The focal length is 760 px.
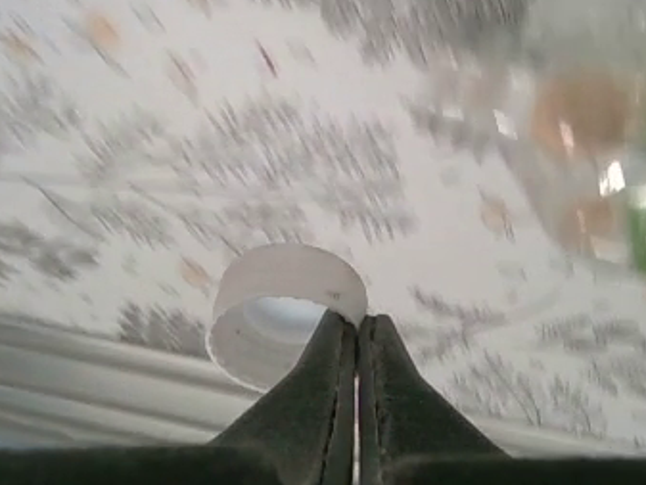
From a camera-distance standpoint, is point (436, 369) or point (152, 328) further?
point (152, 328)

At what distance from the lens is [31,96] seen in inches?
10.23

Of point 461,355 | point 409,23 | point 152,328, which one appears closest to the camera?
point 409,23

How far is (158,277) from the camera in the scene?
0.30 meters

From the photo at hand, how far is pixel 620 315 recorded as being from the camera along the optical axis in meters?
0.25

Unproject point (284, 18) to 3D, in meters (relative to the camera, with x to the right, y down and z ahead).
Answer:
(-0.011, -0.065, 0.219)

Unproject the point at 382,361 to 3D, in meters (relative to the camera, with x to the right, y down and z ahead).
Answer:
(0.009, 0.018, 0.112)

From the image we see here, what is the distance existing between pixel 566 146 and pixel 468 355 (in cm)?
9.6

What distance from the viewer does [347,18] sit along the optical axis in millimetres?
214

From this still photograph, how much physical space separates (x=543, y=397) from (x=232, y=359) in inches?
6.68

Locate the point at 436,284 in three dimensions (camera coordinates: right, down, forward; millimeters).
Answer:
(40, 15, 266)

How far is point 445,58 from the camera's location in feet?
0.70

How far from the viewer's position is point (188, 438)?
0.36 metres

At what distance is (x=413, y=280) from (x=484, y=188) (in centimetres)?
4.7

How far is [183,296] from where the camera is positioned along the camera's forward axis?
0.988 feet

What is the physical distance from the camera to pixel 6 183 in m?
0.29

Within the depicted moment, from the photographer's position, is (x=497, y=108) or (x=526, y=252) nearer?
(x=497, y=108)

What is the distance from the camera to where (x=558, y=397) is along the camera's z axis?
285 mm

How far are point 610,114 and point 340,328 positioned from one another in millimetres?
124

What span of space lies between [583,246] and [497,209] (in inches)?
1.21

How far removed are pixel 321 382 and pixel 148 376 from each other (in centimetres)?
25.1

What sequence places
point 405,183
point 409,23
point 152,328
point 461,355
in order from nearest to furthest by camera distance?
point 409,23
point 405,183
point 461,355
point 152,328

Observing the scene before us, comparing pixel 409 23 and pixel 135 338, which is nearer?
pixel 409 23
